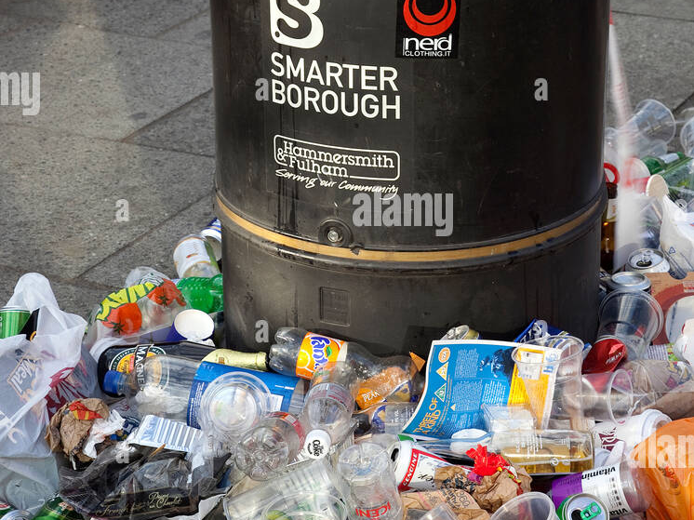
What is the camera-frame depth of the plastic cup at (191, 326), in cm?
413.3
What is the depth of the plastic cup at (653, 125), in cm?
542.2
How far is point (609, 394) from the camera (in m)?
3.793
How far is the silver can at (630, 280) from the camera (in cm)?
421.1
